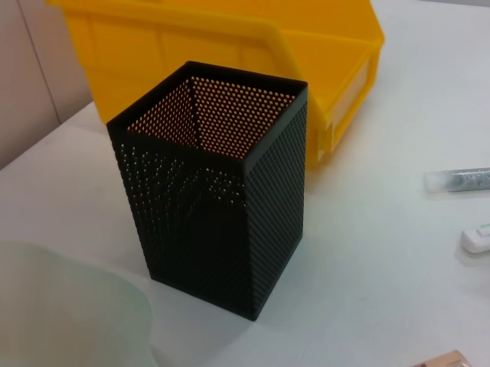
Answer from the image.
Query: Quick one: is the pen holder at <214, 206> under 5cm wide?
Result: no
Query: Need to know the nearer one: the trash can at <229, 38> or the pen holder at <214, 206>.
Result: pen holder
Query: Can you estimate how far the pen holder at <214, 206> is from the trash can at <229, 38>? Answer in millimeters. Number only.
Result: 125
